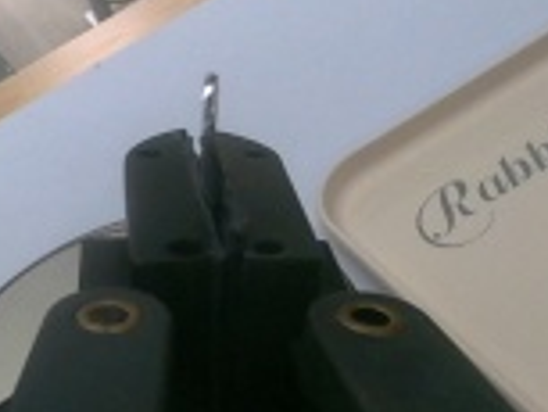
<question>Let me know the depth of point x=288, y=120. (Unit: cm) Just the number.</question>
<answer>41.4</answer>
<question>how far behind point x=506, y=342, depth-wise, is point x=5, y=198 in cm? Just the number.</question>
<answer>15.4</answer>
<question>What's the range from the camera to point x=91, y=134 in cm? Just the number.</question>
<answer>46.0</answer>
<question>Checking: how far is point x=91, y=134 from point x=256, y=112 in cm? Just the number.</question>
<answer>10.6</answer>
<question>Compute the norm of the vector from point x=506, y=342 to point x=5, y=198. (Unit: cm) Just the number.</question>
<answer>28.4</answer>
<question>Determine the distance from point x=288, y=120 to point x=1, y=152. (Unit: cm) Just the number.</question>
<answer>18.8</answer>
